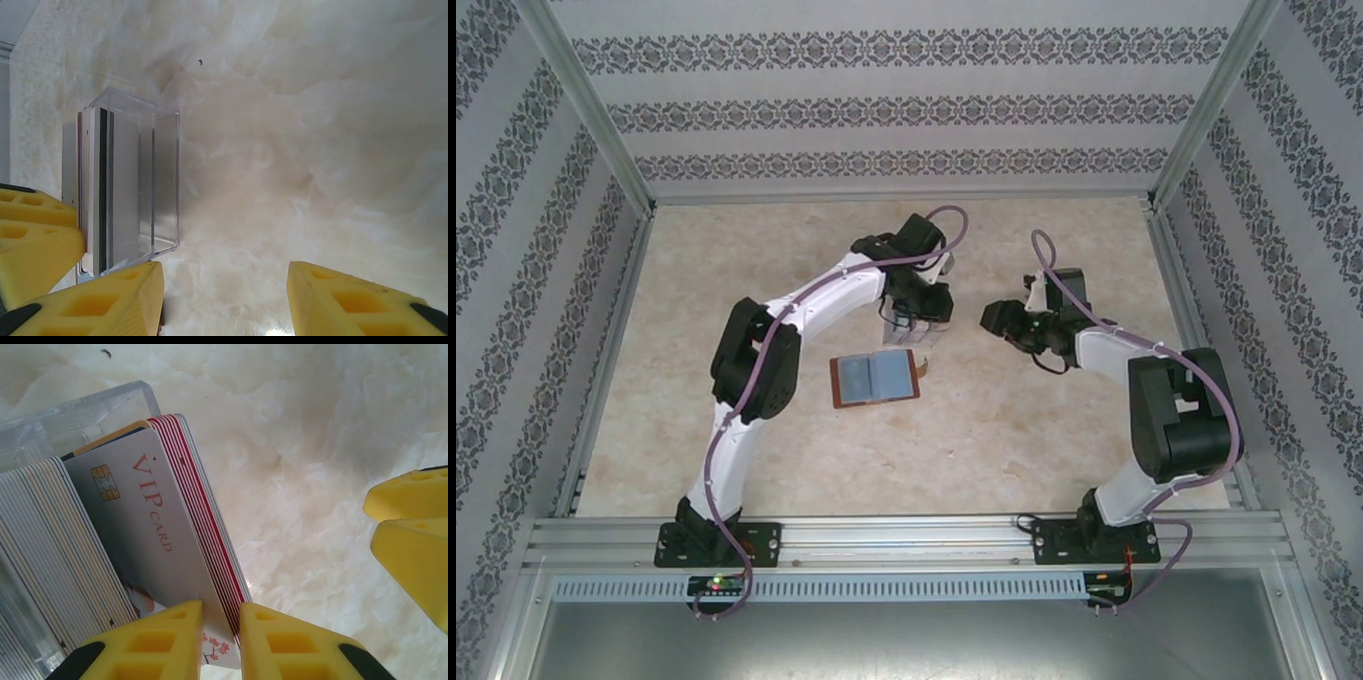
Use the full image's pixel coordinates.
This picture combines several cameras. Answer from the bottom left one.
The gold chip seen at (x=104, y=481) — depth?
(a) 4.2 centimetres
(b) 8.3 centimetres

b

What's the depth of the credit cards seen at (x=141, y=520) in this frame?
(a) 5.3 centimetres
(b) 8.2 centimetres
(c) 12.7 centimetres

b

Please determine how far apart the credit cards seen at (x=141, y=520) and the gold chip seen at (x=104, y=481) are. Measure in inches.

0.6 inches

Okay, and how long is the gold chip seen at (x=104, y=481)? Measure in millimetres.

11 millimetres

